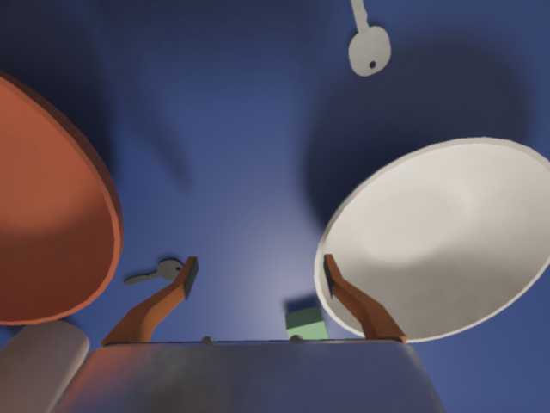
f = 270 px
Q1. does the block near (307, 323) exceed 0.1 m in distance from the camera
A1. Yes.

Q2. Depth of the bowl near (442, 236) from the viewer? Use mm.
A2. Maybe 207 mm.

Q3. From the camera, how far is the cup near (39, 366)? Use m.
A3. Around 0.198 m.

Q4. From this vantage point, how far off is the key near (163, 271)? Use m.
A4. 0.210 m or so.

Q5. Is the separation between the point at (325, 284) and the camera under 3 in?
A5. No.

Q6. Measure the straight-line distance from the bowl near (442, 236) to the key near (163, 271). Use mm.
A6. 220 mm or so.

